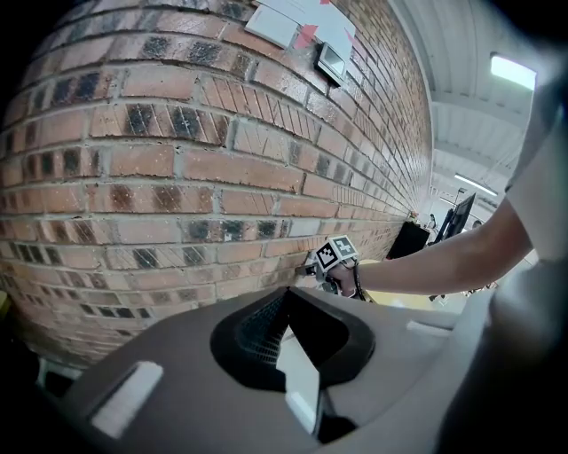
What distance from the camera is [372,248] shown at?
38.82 inches

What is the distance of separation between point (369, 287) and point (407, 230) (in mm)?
2154

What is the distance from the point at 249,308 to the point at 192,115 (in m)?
0.252

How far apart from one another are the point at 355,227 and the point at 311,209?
1.136 feet

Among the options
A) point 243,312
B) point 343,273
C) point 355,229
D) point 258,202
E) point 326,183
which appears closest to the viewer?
point 243,312

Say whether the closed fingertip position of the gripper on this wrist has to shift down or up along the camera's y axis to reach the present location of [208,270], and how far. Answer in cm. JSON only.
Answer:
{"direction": "down", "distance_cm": 4.9}

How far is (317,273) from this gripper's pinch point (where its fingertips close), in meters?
0.282

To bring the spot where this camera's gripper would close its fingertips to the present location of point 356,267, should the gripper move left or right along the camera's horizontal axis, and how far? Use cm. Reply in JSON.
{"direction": "right", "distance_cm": 16.6}

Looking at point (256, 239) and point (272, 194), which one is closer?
point (272, 194)

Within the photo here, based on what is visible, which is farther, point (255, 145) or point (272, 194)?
point (272, 194)

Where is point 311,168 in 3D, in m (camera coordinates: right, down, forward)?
(0.065, -0.138, 0.302)

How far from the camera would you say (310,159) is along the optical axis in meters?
0.289

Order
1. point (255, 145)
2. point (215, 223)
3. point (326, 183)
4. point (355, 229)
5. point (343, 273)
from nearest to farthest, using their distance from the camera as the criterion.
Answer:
1. point (255, 145)
2. point (215, 223)
3. point (343, 273)
4. point (326, 183)
5. point (355, 229)

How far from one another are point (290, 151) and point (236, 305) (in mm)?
276

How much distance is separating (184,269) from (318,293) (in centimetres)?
28.4

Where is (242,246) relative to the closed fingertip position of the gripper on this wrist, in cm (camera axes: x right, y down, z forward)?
(-10.4, -0.6, 18.8)

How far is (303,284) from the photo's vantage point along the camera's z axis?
0.557m

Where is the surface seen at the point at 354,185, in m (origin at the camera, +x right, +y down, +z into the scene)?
(0.249, -0.142, 0.435)

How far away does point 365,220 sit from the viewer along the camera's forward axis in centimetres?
62.6

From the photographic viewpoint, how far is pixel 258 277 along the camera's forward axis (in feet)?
1.243

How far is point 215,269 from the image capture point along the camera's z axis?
0.932ft

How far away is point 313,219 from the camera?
0.392 meters

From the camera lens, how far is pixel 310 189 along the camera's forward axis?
331mm

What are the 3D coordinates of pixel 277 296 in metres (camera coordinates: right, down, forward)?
(-0.005, 0.052, 0.091)

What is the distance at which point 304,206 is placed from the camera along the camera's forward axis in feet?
1.141

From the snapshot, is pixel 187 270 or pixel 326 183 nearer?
pixel 187 270

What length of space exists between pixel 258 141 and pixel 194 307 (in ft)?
1.423
